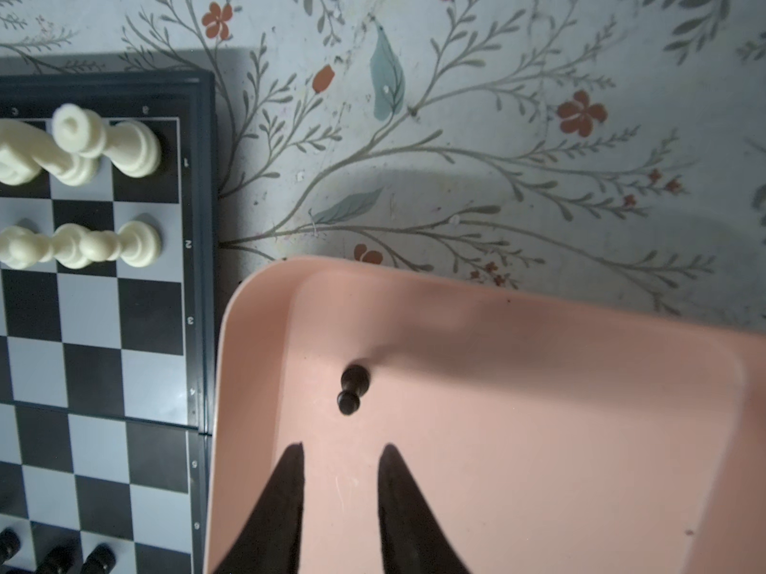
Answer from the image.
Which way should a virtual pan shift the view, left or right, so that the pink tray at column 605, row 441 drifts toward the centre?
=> right
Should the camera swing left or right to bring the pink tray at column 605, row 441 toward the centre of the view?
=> right
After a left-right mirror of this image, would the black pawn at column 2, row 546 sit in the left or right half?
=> right
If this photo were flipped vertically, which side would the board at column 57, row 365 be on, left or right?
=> left
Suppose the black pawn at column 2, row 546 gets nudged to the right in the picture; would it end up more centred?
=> yes
